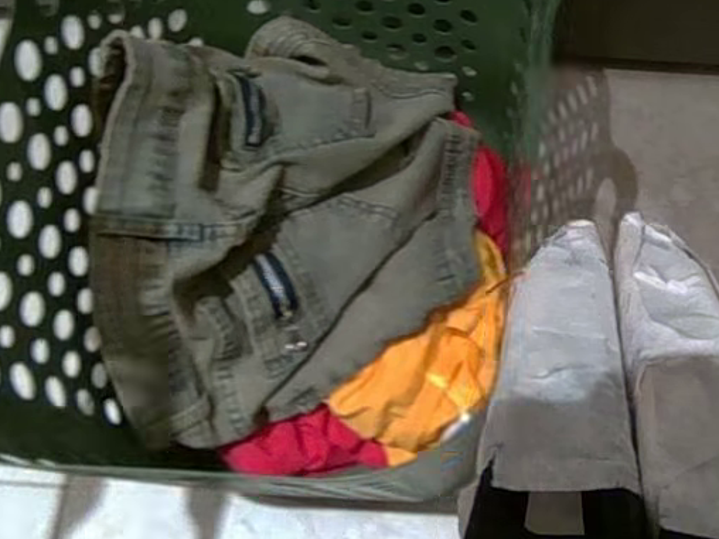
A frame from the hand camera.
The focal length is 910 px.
(1) Which would the camera see as farther away: the point at (232, 174) or the point at (439, 58)?
Solution: The point at (439, 58).
(2) Which would the camera see as farther away: the yellow-orange garment @ (425, 382) or the point at (588, 132)?
Solution: The point at (588, 132).
(3) Which would the camera see as farther away: the point at (387, 51) or the point at (53, 365)?
Solution: The point at (387, 51).
(4) distance camera the point at (501, 55)
(Unit: cm)
Solution: 66.6cm.
